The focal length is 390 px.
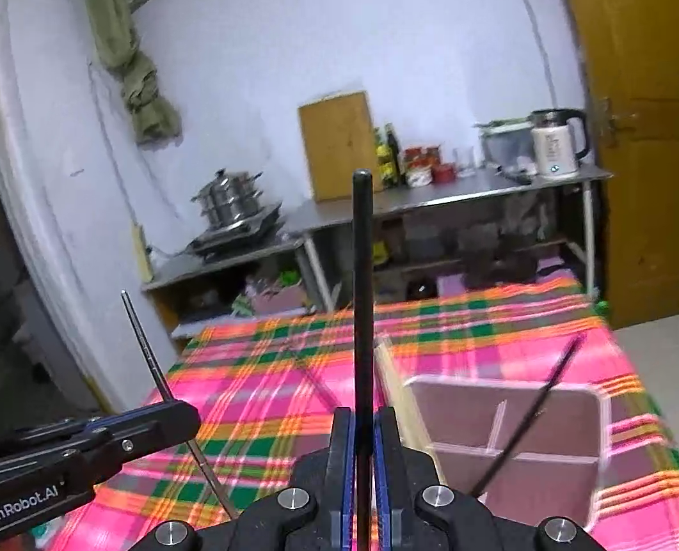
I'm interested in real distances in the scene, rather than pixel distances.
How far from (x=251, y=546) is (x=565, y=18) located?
1962 millimetres

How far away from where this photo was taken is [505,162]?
1.40 metres

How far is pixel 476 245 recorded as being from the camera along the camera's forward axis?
1570mm

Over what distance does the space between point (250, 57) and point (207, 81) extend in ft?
0.76

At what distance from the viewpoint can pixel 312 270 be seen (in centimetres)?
140.6

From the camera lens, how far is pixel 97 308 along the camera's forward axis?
127.5 centimetres

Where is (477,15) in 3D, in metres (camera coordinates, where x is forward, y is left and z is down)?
(1.334, -0.555, -1.125)

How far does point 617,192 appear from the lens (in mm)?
1185

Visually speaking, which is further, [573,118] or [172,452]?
[573,118]

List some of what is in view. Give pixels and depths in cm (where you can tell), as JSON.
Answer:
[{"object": "cloth", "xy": [267, 378], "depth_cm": 59.1}, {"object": "metal chopstick", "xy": [143, 341]}, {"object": "leaning black chopstick", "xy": [539, 404]}, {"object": "steel shelf", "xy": [459, 193], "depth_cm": 125.7}]

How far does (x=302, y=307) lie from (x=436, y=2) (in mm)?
1399

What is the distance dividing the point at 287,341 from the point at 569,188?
1.38m

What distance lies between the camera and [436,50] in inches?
56.35

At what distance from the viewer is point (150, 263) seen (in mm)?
1527

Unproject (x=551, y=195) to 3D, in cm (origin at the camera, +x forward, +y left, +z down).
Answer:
(148.0, -88.6, -36.0)

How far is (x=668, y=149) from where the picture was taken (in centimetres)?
107.8

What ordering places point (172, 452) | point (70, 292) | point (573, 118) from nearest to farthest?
point (172, 452) → point (573, 118) → point (70, 292)

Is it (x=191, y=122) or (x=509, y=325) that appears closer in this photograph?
(x=509, y=325)
